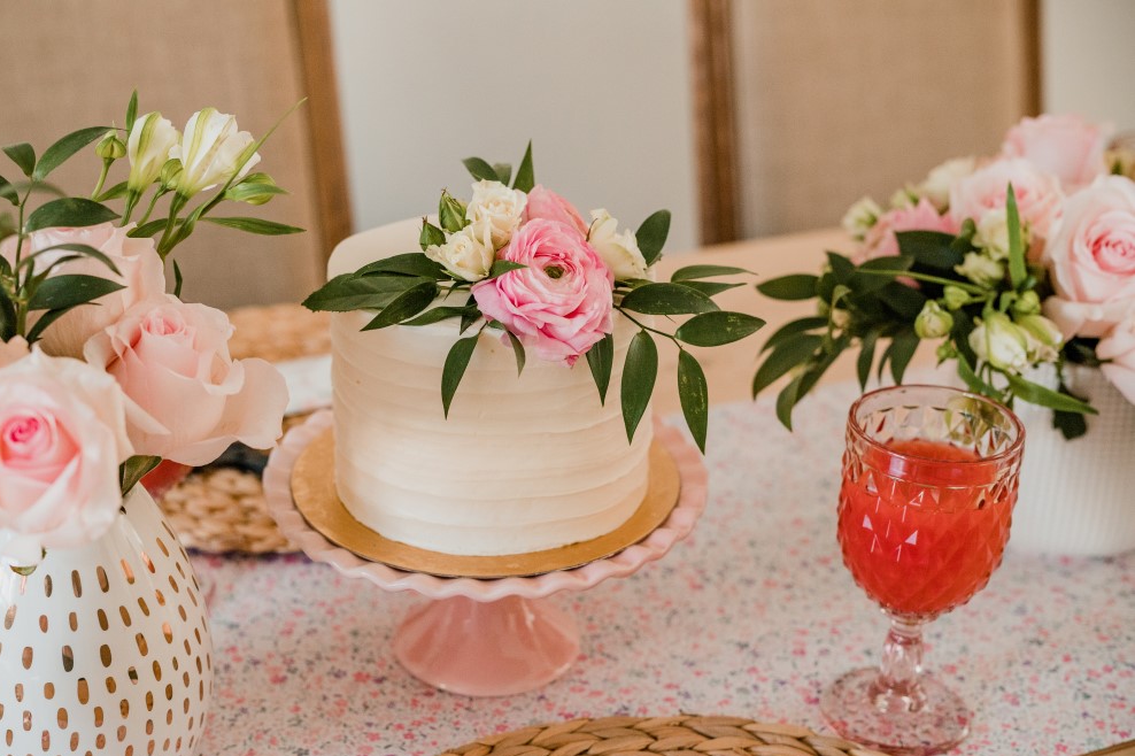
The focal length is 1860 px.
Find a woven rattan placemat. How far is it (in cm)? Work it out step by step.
Location: (232, 488)
Edges: (211, 552), (290, 303)
Apparent size = sqrt((290 - 211)^2 + (552 - 303)^2) = 261 px
Actual size ≈ 15.0 cm
Distance = focal length * actual size / apparent size = 1860 * 15.0 / 261 = 106.9 cm
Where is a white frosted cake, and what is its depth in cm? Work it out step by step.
Location: (485, 438)
Edges: (333, 360), (628, 516)
Apparent size = sqrt((628 - 333)^2 + (516 - 360)^2) = 334 px
Actual size ≈ 16.0 cm
Distance = focal length * actual size / apparent size = 1860 * 16.0 / 334 = 89.1 cm
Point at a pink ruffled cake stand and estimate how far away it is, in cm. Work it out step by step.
Location: (486, 608)
Edges: (280, 529), (679, 540)
Apparent size = sqrt((679 - 280)^2 + (540 - 529)^2) = 399 px
Actual size ≈ 20.4 cm
Distance = focal length * actual size / apparent size = 1860 * 20.4 / 399 = 95.1 cm
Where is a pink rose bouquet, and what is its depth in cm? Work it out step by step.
Location: (548, 288)
Edges: (336, 277), (748, 334)
Apparent size = sqrt((748 - 336)^2 + (334 - 277)^2) = 416 px
Actual size ≈ 19.1 cm
Distance = focal length * actual size / apparent size = 1860 * 19.1 / 416 = 85.4 cm
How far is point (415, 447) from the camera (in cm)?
88.4
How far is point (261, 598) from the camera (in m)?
1.02
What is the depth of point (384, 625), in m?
1.00
